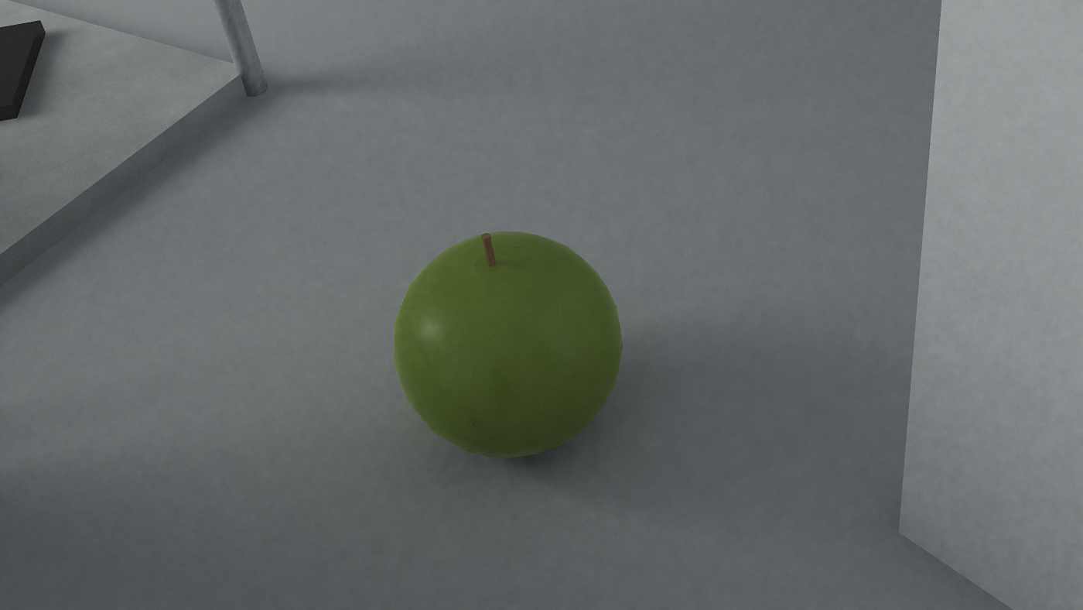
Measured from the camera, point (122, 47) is 59.6 cm away.
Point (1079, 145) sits 24.4 cm from the camera.
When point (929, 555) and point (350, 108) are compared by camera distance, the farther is point (350, 108).
